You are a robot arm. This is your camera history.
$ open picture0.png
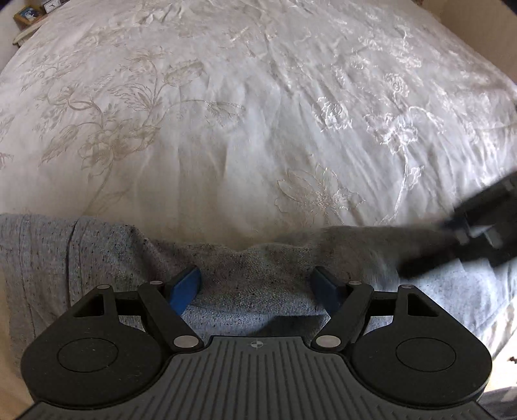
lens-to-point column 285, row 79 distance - 26.9 centimetres
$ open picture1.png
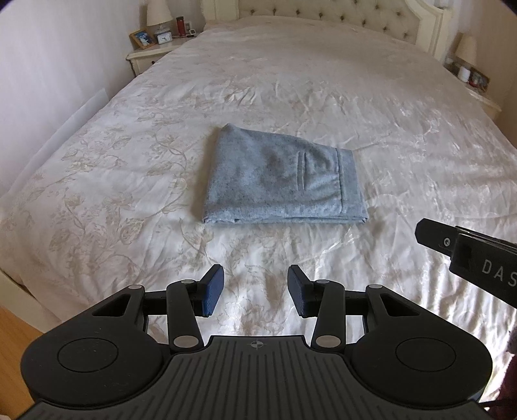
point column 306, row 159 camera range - 48.6 centimetres
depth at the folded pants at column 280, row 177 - 45.9 centimetres
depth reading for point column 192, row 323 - 7.0 centimetres
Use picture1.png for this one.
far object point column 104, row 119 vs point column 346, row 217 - point column 104, row 119
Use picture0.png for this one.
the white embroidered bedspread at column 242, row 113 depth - 24.1 centimetres
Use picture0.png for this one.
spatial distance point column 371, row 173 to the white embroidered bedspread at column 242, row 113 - 15.2 centimetres
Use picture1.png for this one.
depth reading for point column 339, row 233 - 38.5 centimetres
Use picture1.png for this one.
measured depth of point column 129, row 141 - 54.9 centimetres
